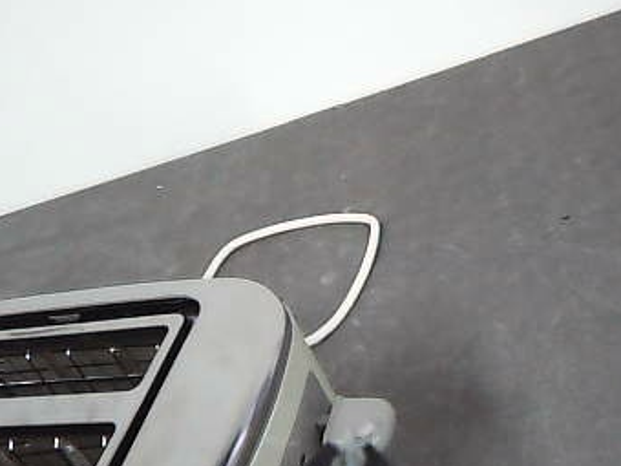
Which is farther out, the point at column 243, row 172 or the point at column 28, row 386?
Options: the point at column 28, row 386 | the point at column 243, row 172
the point at column 243, row 172
The point at column 37, row 33 from the point at column 243, row 172, distance?
Options: 101mm | 340mm | 151mm | 226mm
226mm
Along the viewing direction, how far away is the point at column 88, row 169?
Options: 1328mm | 893mm
893mm
Which of these is closer to the viewer: the point at column 501, row 59 or the point at column 505, row 360?
Options: the point at column 505, row 360 | the point at column 501, row 59
the point at column 505, row 360
Please report the distance between the lens and the point at column 37, row 33.
Options: 803mm | 387mm
803mm
Depth reading at the point at column 163, row 227?
Options: 1482mm | 412mm | 781mm
781mm
